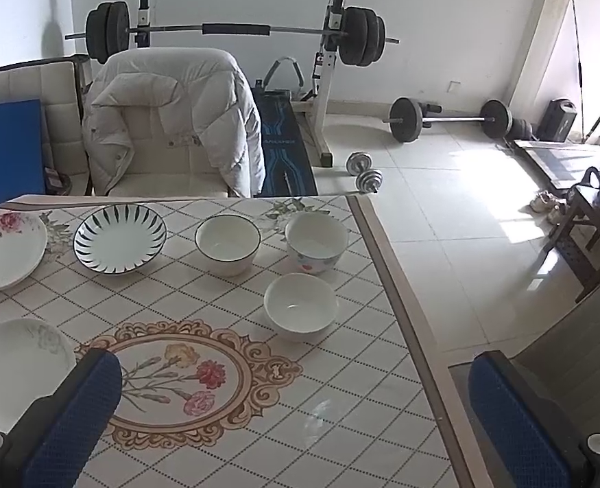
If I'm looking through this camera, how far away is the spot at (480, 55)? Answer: Estimated at 241.9 cm.
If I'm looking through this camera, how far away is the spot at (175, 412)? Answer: Estimated at 54.8 cm.
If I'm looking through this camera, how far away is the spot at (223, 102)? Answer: Estimated at 119.9 cm.
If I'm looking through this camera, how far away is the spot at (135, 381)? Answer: Estimated at 56.8 cm.
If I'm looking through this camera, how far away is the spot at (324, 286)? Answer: Estimated at 72.1 cm.
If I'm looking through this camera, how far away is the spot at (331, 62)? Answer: Estimated at 208.4 cm.
